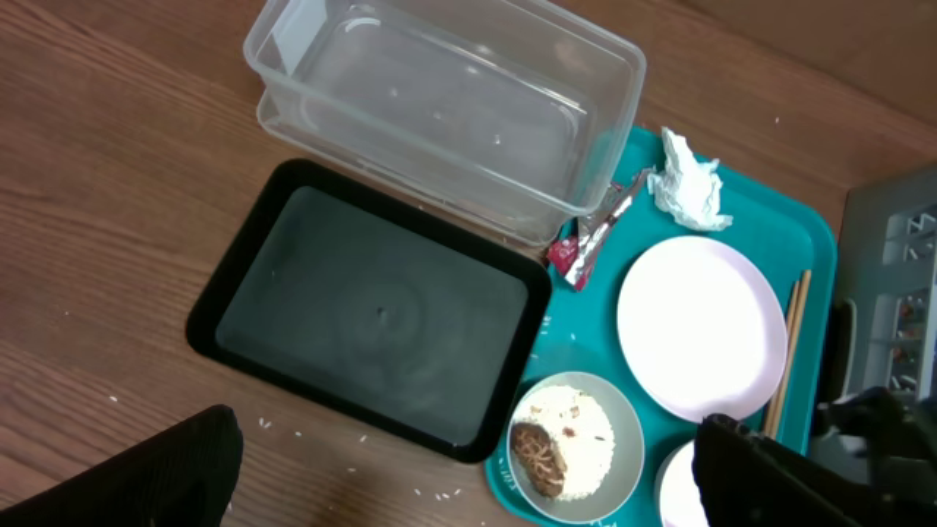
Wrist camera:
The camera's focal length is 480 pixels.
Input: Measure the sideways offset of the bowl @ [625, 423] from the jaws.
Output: 14.1 centimeters right
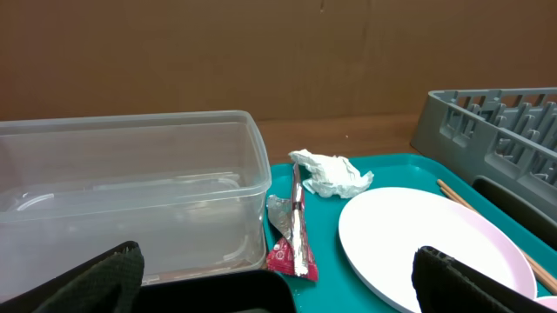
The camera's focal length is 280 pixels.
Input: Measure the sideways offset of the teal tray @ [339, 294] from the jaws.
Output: 5.7 centimeters right
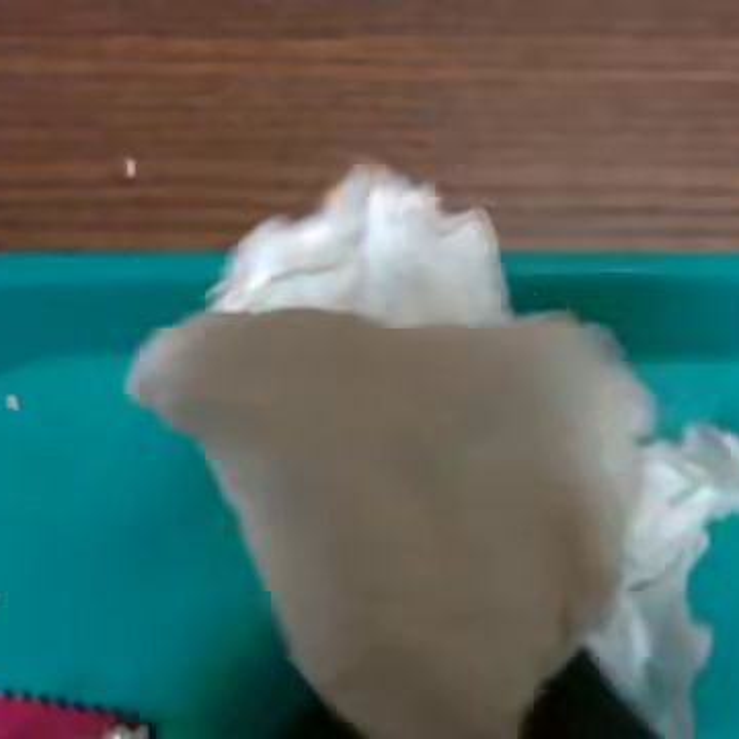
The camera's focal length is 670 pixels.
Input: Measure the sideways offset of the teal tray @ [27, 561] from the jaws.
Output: 7.3 centimeters left
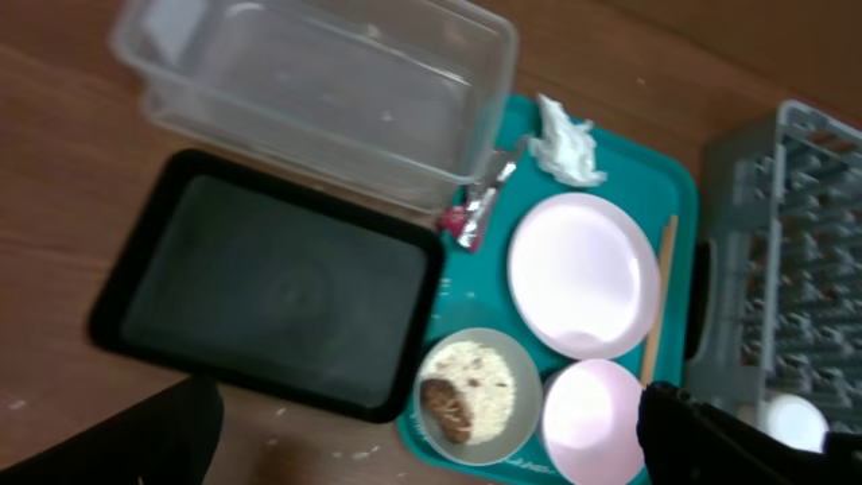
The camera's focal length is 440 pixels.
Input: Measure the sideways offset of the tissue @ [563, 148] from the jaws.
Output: 14.7 centimeters right
